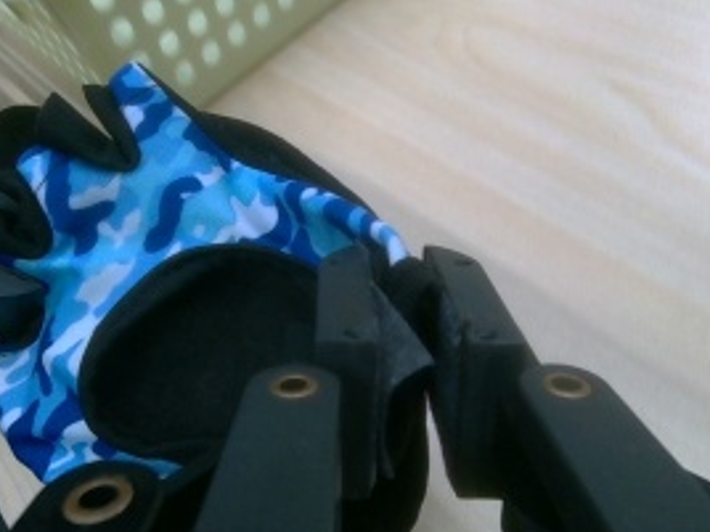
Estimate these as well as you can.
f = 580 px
[request] Depth comparison between the spot at 49,398 and the spot at 348,422: which is farther?
A) the spot at 348,422
B) the spot at 49,398
[reply] B) the spot at 49,398
[request] Depth comparison between the glove at 165,236 and the spot at 319,419: which is farther?
A) the glove at 165,236
B) the spot at 319,419
[reply] A) the glove at 165,236
[request] Camera-to-spot at 226,342 range?
A) 0.096 m
B) 0.046 m
[reply] A) 0.096 m
[request] If I'm looking through this camera, how far away is the spot at 266,197?
A) 0.102 m
B) 0.070 m
[reply] A) 0.102 m
[request] Checking: how far is the spot at 308,186 from my camera right now?
A) 0.103 m
B) 0.186 m
[reply] A) 0.103 m
[request] is the spot at 120,427 further away than 0.22 m from cam
A) No
B) Yes
[reply] A) No
